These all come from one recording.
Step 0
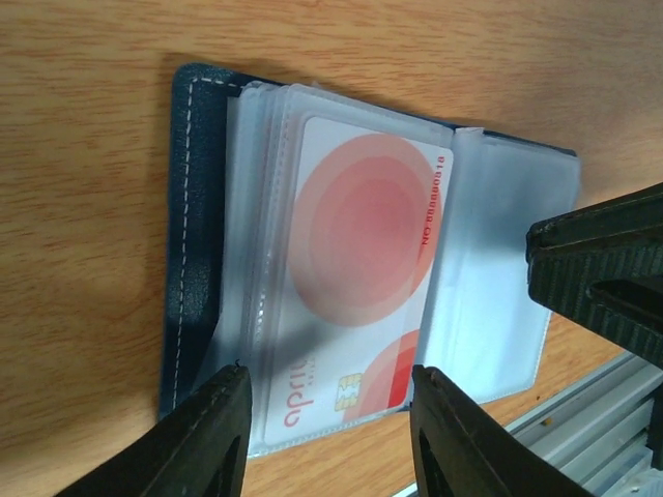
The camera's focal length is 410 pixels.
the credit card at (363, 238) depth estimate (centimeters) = 11
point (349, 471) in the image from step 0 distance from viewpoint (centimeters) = 15
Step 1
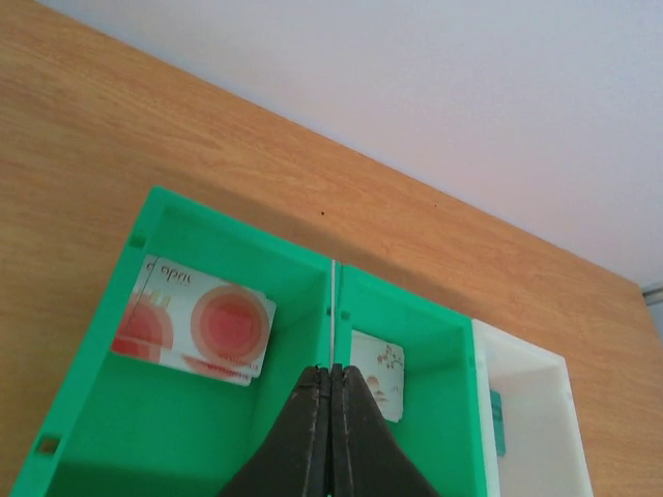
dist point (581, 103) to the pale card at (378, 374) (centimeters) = 31
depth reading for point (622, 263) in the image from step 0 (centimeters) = 10
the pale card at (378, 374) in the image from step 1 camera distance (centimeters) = 32
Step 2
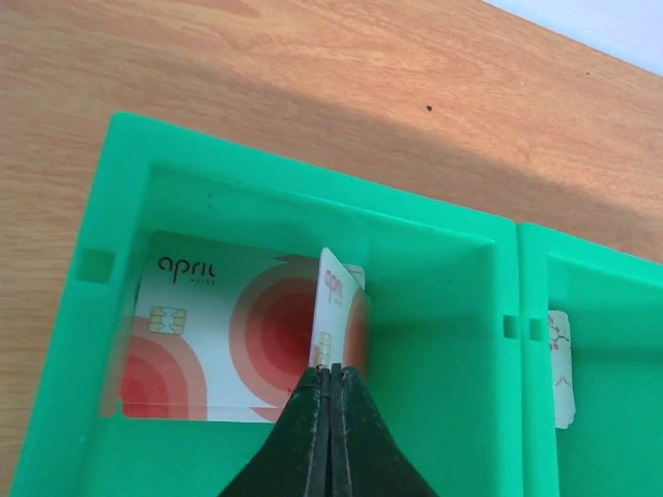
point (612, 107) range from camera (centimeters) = 32
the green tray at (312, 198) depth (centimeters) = 11
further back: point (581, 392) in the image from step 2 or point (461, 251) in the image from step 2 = point (581, 392) in the image from step 2
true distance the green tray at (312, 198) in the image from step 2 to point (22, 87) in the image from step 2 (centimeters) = 13
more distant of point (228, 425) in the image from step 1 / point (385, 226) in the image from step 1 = point (385, 226) in the image from step 1
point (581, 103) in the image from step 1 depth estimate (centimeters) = 38
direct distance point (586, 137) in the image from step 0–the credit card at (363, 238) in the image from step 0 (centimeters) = 14
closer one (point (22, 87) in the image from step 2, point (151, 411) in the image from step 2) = point (151, 411) in the image from step 2
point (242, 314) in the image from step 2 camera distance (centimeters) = 15
